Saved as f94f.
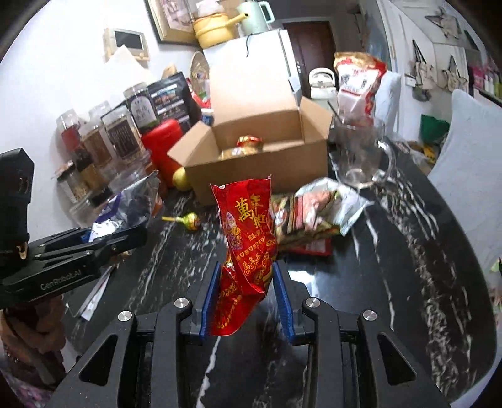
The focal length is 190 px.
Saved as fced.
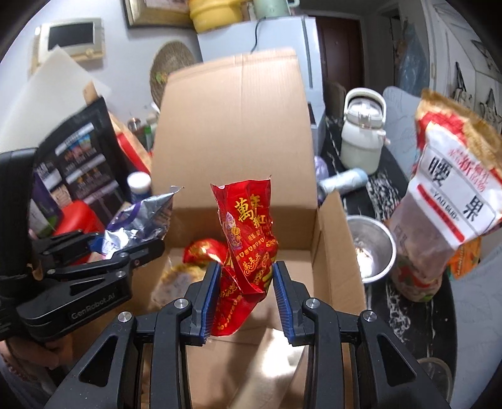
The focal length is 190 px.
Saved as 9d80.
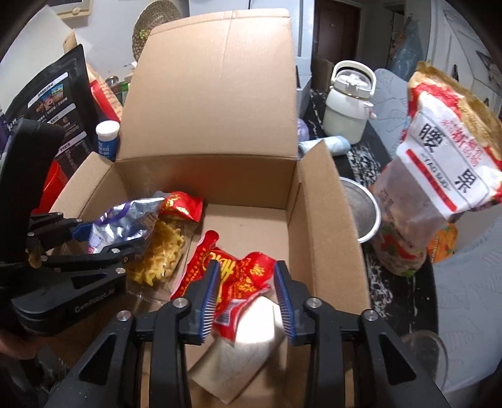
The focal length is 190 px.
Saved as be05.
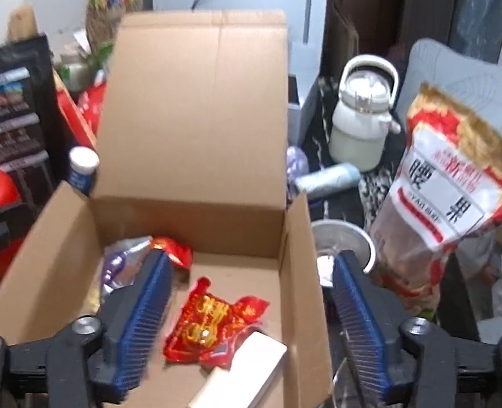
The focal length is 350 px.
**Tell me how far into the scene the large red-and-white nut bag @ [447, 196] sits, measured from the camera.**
300 mm.

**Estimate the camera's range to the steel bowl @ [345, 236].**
424 mm.

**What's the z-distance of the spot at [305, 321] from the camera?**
268 mm.

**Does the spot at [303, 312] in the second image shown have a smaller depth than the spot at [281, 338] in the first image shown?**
Yes.

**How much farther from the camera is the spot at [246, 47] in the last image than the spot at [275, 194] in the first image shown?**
79 mm.

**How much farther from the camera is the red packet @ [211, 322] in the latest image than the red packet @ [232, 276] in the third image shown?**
162 mm.

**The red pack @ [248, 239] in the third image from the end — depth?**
116 mm.

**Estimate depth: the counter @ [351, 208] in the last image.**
527 mm.

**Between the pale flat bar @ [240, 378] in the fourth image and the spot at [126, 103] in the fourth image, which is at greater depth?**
The spot at [126, 103] in the fourth image.

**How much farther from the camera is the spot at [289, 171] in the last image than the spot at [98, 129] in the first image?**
236 mm.

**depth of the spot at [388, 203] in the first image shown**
244 mm.

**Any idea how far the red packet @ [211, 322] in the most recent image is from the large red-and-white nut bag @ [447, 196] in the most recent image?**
261 mm.

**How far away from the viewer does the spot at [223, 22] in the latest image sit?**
407 mm.

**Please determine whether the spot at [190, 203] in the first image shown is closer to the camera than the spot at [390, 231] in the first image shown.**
No.

